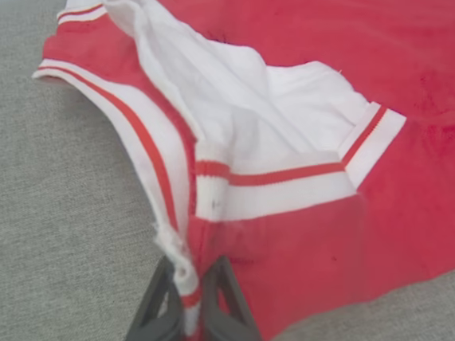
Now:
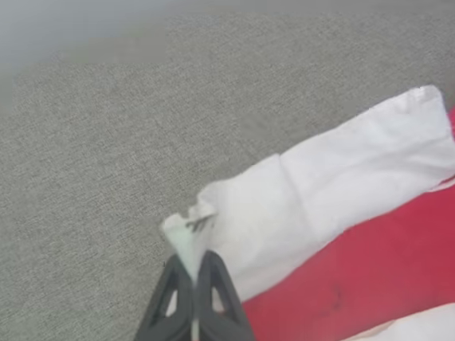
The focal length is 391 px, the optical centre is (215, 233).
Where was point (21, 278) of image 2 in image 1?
[48, 155]
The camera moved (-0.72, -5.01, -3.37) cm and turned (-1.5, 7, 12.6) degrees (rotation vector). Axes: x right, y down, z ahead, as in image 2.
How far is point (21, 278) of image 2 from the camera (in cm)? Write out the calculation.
Same point in image 1: (48, 155)
Lens distortion: small
Without the rotation = (48, 155) rotated by (1.5, -7, -12.6) degrees = (-28, 185)
Disparity in y = 185 - 278 = -93 px
Pixels from centre = 185 - 233 = -48 px
Depth = (focal length * move down - pixels from centre * move ahead) / disparity = (391 * (-5.01) - (-48) * (-3.37)) / (-93) = (-1958.91 - 161.76) / (-93) = -2120.67 / (-93) = 22.8 cm
